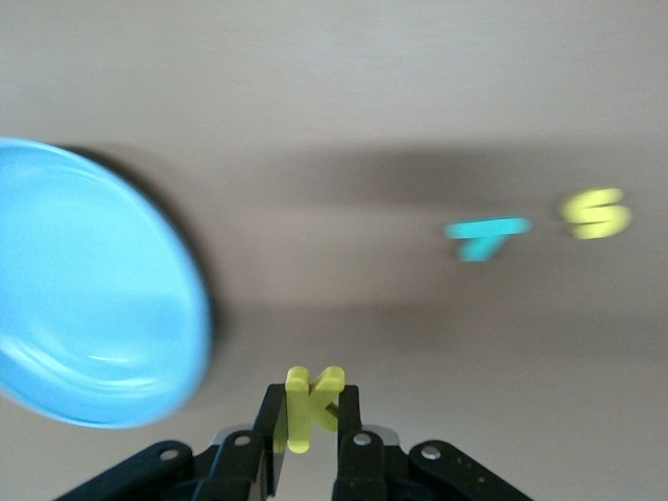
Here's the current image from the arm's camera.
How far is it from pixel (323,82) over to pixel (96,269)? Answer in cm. 18.5
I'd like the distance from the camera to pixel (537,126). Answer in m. 0.196
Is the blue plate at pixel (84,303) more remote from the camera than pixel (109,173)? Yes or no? yes
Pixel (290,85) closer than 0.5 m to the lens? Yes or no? yes
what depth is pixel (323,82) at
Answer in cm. 20.5
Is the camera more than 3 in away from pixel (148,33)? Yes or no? yes
